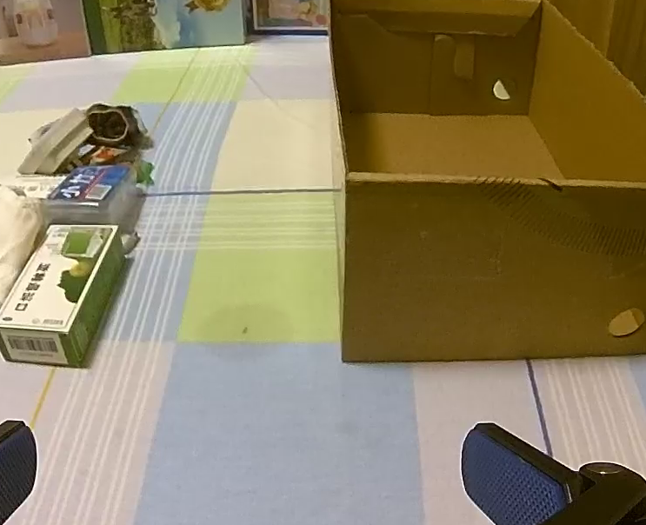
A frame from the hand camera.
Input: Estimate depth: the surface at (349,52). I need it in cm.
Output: 60.3 cm
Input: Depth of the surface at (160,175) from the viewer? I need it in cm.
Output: 56.3 cm
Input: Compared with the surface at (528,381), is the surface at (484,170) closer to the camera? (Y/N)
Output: N
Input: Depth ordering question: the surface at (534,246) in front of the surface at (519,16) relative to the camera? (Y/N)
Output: Y
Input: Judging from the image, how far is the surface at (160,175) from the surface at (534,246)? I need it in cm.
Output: 35.0 cm
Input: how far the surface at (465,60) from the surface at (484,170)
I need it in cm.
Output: 12.2 cm
